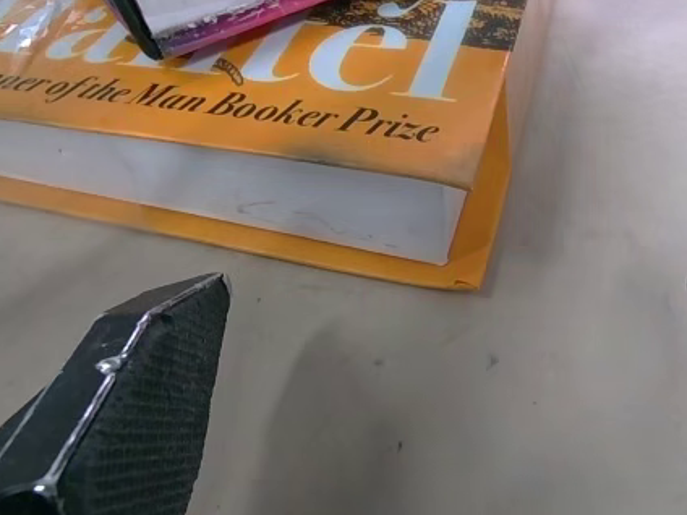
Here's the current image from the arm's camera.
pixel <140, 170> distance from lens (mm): 136
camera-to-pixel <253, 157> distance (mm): 118
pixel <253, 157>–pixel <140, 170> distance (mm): 31
